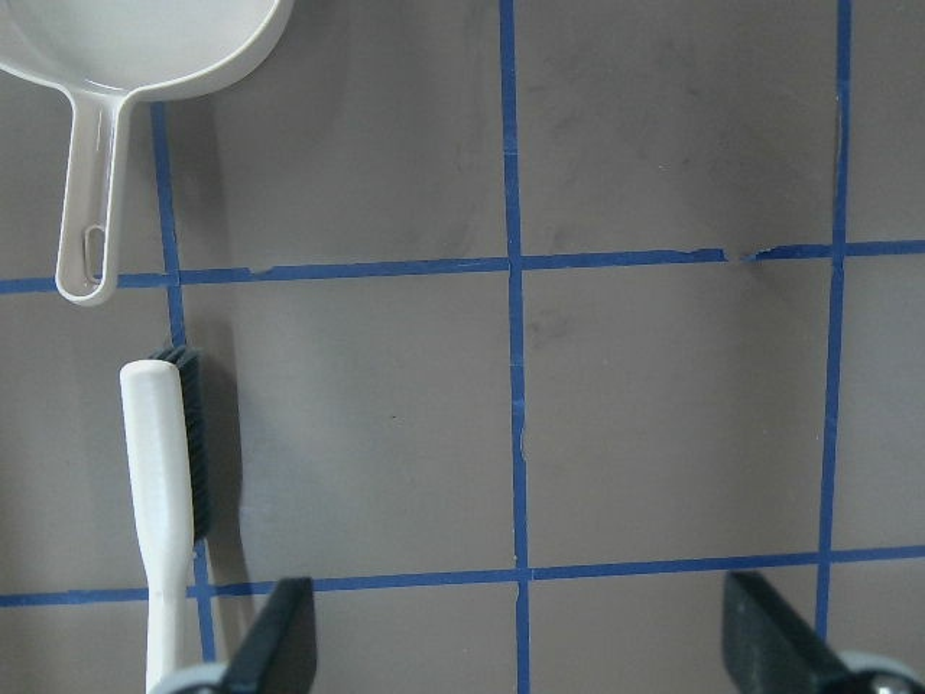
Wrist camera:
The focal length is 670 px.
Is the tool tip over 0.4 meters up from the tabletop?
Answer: No.
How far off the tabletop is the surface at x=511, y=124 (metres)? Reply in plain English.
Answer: It's 0.000 meters up.
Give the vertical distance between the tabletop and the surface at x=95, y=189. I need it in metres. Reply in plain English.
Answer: It's 0.060 meters up.
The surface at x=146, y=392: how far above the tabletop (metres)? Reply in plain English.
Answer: Its height is 0.058 meters.
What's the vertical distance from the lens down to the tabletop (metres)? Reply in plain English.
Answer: The camera is at 0.483 meters.
